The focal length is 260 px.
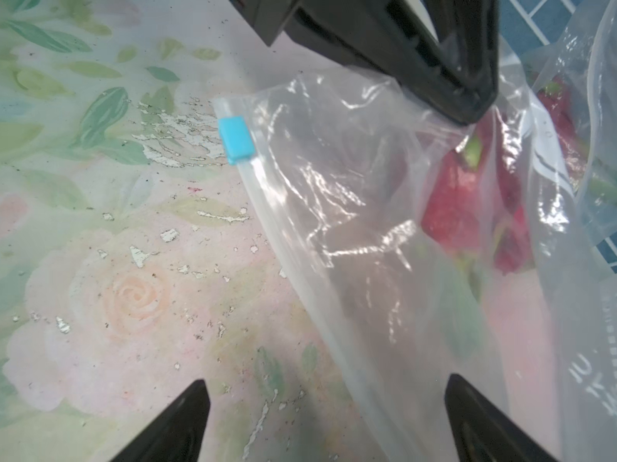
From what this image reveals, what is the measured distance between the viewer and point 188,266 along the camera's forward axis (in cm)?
20.4

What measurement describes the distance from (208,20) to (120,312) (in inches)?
11.75

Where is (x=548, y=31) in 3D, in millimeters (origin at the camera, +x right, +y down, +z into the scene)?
(390, -302, 412)

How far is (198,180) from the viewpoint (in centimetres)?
23.1

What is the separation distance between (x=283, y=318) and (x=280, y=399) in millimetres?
54

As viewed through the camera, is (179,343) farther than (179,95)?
No

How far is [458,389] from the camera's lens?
7.8cm

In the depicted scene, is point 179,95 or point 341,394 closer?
point 341,394

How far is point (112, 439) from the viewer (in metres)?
0.156

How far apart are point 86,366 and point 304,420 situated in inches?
5.76

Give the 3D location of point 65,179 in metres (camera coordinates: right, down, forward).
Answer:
(-0.177, -0.034, 0.200)

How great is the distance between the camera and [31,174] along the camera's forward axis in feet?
0.637

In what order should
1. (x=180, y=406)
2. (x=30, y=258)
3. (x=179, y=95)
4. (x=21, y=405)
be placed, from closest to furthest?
(x=180, y=406)
(x=21, y=405)
(x=30, y=258)
(x=179, y=95)

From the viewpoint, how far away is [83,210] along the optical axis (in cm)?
19.6

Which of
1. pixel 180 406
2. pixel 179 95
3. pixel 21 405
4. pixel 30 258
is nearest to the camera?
pixel 180 406

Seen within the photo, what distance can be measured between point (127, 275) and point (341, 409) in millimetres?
184

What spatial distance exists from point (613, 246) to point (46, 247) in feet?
2.404

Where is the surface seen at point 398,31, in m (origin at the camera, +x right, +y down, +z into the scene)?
(0.032, -0.065, 0.092)

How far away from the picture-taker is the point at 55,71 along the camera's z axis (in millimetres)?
227

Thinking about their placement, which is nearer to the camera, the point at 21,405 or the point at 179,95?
the point at 21,405

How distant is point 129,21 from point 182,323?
0.915ft

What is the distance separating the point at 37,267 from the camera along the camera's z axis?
0.176 m

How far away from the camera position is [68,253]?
0.183m
